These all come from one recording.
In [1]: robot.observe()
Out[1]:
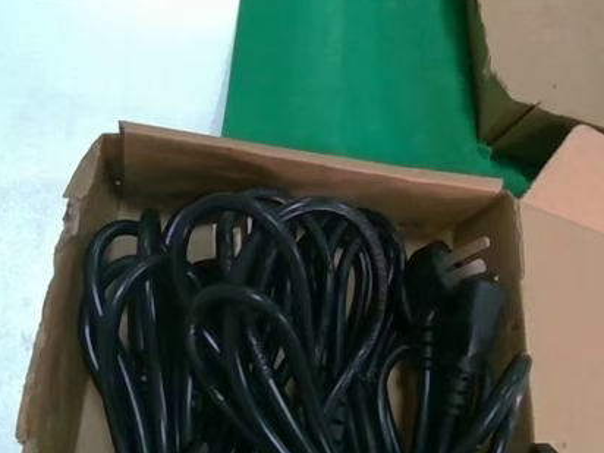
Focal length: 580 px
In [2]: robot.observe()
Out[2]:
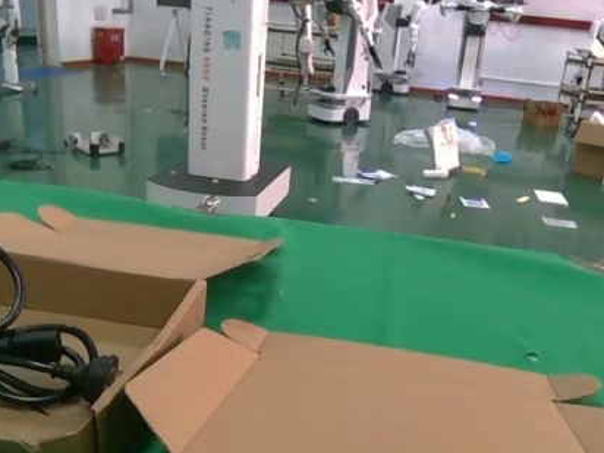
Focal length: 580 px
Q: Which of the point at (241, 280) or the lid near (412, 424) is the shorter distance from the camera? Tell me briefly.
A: The lid near (412, 424).
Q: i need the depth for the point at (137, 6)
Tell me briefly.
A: It's roughly 278.6 inches from the lens.
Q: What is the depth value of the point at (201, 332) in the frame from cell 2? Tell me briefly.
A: Somewhere near 17.1 inches.
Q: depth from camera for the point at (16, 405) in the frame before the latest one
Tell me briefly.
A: That's 9.5 inches.
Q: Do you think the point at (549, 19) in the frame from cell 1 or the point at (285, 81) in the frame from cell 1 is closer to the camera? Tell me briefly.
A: The point at (285, 81) in the frame from cell 1, by the look of it.
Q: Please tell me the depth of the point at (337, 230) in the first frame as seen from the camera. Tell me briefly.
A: It's about 10.8 inches away.
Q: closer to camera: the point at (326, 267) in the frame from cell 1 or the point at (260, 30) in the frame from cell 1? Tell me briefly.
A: That's the point at (326, 267) in the frame from cell 1.
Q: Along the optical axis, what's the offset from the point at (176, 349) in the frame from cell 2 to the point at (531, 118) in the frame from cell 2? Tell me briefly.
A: About 231.8 inches.
